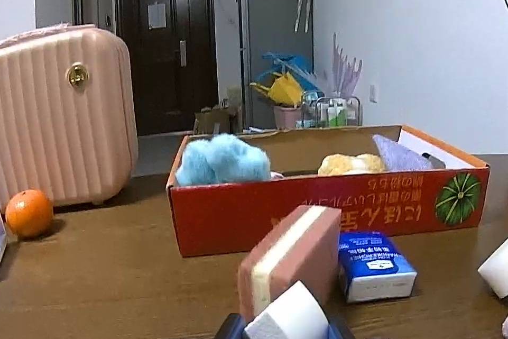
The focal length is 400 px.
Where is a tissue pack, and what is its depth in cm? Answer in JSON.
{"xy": [374, 270], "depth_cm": 28.6}
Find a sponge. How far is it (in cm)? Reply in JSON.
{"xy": [301, 248], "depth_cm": 23.0}
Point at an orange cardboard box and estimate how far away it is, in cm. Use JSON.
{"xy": [228, 218], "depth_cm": 35.1}
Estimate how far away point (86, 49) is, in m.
0.399
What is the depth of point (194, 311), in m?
0.291
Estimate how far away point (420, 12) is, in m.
1.292
